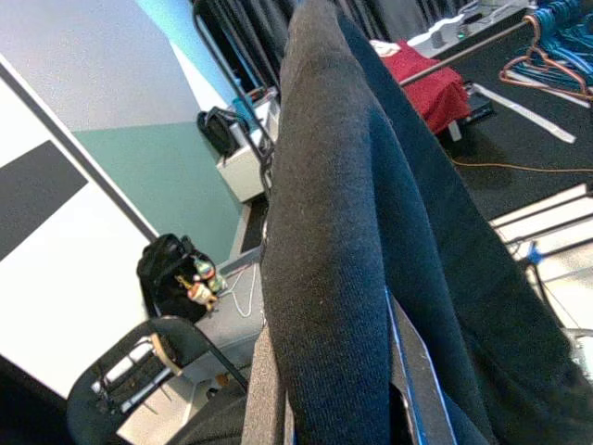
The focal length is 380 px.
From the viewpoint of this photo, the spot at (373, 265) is seven centimetres away.
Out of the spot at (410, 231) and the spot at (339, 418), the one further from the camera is the spot at (410, 231).
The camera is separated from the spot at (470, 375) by eleven centimetres.
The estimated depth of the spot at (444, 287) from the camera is eleven centimetres.
